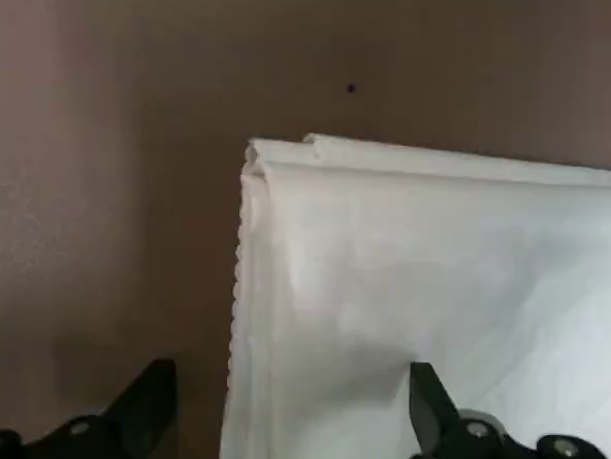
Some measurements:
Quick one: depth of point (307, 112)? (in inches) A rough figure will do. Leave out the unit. 6
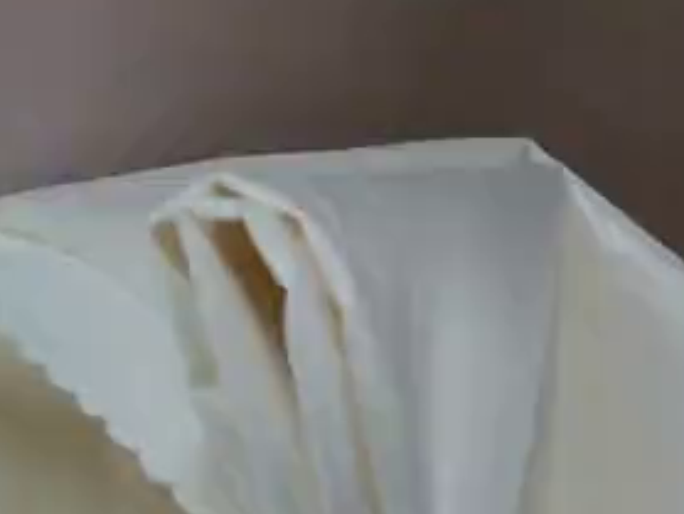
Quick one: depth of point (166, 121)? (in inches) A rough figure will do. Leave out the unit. 11
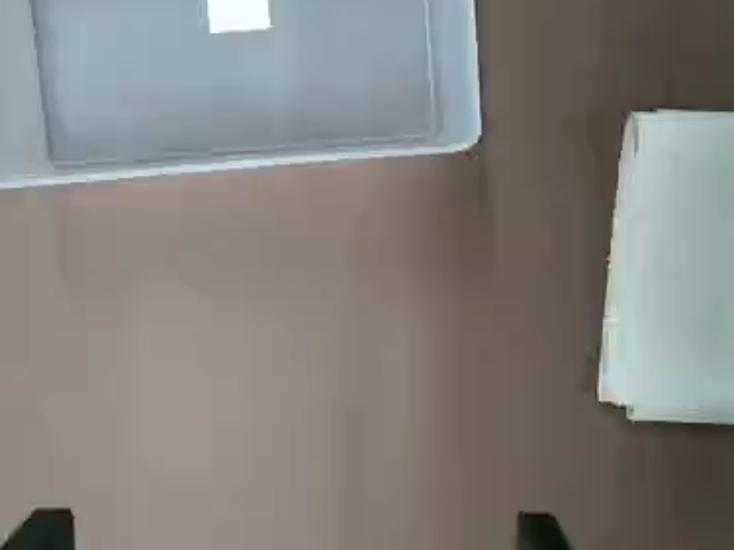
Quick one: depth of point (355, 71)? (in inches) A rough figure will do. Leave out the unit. 23
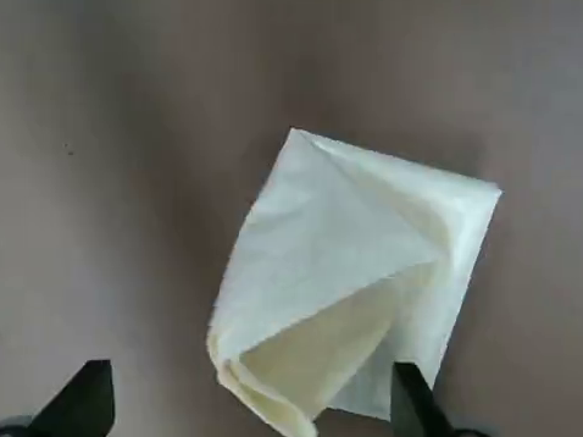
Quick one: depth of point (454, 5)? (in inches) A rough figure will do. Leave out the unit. 17
